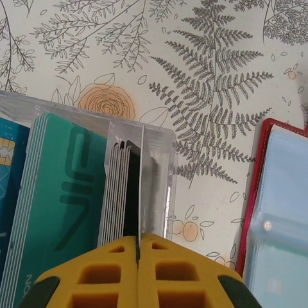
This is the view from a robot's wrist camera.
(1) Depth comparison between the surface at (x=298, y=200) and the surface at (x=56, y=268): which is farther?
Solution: the surface at (x=298, y=200)
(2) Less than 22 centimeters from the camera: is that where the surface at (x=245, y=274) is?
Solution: yes
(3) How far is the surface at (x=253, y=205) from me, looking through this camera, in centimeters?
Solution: 18.4 centimeters
